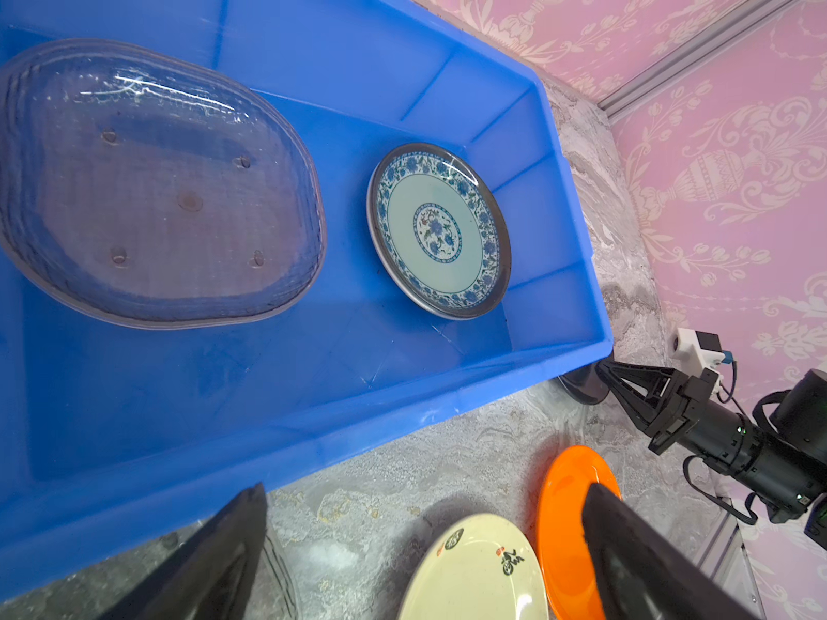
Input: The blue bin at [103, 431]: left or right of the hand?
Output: left
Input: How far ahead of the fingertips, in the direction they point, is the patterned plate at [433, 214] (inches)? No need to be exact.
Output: around 10 in
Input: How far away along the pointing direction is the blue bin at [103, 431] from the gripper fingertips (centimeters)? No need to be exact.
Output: around 6 cm
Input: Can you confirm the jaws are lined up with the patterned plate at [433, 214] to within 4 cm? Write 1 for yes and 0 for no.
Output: 1
